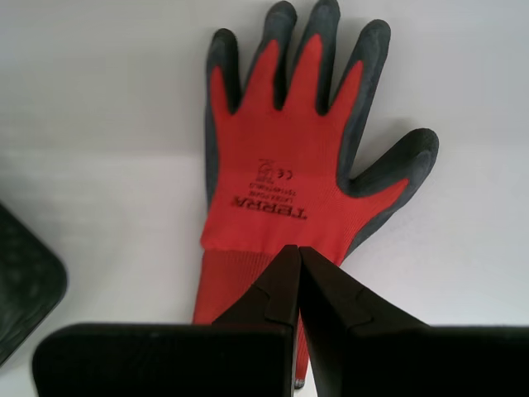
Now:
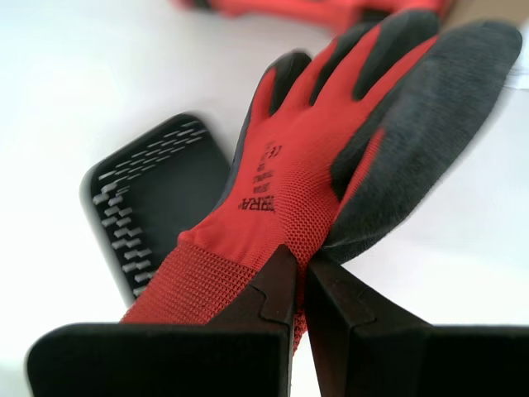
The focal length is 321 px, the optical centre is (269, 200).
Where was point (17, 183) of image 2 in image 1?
out of view
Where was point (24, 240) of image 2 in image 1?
out of view
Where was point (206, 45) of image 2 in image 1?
out of view
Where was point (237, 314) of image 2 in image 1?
on the gripper
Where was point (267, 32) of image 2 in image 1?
out of view
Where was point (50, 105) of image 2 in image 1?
out of view
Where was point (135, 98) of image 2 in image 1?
out of view
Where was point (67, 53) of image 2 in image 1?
out of view
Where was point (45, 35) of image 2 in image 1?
out of view
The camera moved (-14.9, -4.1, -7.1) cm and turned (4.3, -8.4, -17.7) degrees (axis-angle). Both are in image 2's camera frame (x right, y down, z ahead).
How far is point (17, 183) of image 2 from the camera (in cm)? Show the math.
Match in image 1: out of view, so can't triangulate
Depth ≈ 37.2 cm
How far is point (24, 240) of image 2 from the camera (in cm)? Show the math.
Match in image 1: out of view, so can't triangulate
Depth ≈ 36.2 cm
